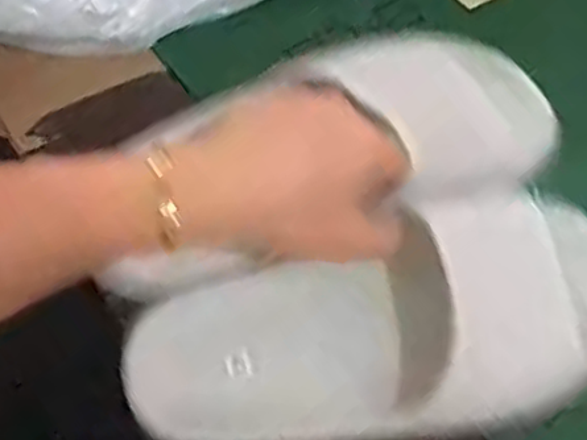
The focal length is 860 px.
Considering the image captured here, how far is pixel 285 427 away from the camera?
42.7 centimetres

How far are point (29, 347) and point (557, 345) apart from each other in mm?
334

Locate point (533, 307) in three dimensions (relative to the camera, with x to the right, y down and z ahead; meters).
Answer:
(0.120, 0.043, 0.450)

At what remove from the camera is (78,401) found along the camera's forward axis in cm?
57.8

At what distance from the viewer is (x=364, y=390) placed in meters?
0.435

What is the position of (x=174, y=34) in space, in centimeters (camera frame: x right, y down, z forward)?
(-9.0, -14.0, 63.7)

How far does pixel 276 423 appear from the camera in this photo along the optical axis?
42.7 centimetres

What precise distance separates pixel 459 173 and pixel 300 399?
14.1 cm

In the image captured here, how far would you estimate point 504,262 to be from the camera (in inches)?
17.68

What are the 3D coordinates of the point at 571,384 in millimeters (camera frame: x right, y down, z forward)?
(139, 82, 453)

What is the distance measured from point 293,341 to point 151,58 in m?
0.274

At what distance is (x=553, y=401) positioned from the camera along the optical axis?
45.5cm

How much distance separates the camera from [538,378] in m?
0.448

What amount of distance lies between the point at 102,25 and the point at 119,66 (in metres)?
0.032

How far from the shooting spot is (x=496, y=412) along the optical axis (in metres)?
0.446

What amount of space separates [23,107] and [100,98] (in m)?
0.056

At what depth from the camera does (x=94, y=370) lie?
1.916 feet
